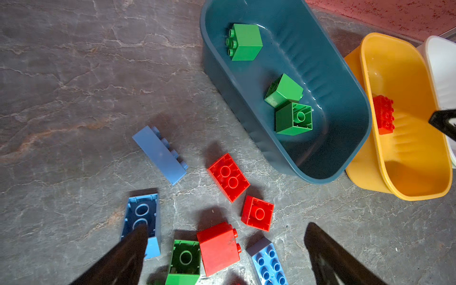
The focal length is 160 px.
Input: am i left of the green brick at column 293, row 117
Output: yes
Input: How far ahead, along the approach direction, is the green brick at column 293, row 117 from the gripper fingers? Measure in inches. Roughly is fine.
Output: approximately 6 in
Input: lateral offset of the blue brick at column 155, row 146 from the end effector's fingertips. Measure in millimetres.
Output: left: 73 mm
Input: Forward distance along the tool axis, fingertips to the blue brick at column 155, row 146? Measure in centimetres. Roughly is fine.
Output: approximately 9 cm
